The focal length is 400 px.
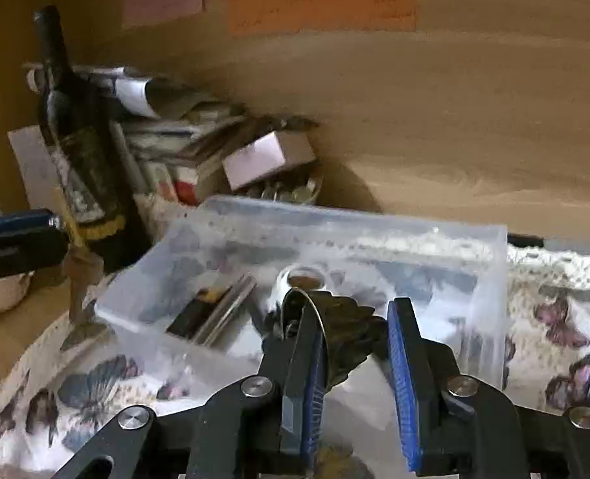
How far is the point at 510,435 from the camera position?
6.0cm

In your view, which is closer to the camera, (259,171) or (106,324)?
(106,324)

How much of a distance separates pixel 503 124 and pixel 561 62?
8.5 centimetres

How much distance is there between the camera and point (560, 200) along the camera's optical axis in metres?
0.339

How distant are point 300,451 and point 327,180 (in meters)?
0.403

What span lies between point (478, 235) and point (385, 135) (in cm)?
16.6

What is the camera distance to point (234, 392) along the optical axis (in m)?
0.078

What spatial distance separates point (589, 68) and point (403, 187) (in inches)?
9.12

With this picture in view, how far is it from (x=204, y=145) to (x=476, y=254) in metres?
0.286

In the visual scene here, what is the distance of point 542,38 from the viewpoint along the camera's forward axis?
26.6 cm

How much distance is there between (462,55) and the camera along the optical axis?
31.1 centimetres

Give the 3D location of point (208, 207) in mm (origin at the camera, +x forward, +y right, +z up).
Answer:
(358, -79, 28)

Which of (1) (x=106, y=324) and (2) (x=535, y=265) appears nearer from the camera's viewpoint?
(2) (x=535, y=265)

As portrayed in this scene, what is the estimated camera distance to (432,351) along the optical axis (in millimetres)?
93

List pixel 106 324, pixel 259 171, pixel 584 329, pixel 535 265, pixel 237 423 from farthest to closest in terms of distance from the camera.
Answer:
pixel 259 171
pixel 106 324
pixel 535 265
pixel 584 329
pixel 237 423

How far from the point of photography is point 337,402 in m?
0.249

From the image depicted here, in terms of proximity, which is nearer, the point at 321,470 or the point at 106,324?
the point at 321,470

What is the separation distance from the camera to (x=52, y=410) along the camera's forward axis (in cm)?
26.3

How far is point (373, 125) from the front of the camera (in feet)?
1.288

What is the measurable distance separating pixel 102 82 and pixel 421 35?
12.52 inches

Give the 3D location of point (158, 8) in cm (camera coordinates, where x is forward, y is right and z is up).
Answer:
(41.9, -18.1, 28.1)

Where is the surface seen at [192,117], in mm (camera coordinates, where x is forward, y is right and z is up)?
(411, -115, 130)

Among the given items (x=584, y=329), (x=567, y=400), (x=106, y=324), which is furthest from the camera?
(x=106, y=324)
